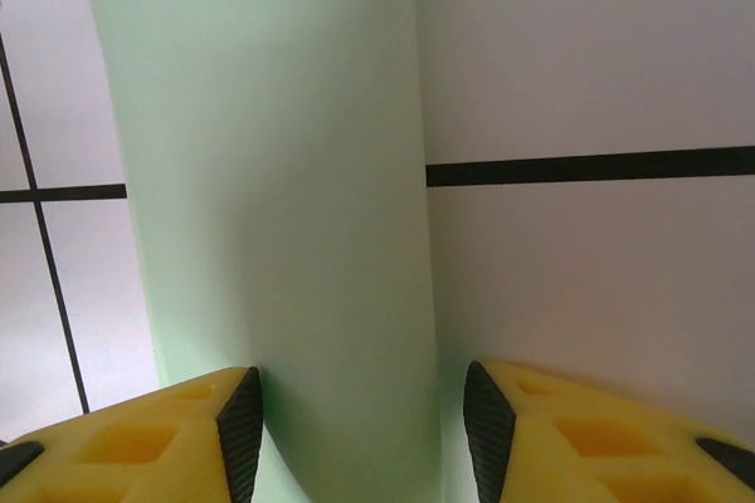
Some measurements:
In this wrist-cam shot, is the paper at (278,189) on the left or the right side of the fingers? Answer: Left.
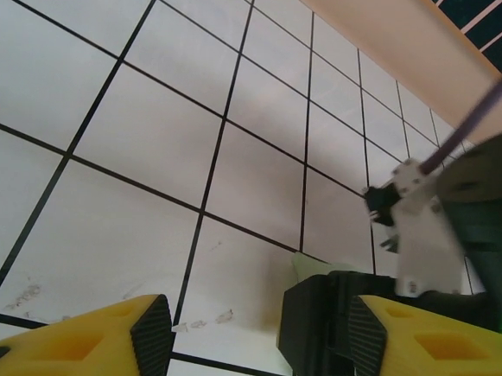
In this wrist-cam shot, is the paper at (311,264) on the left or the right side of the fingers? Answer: Right.
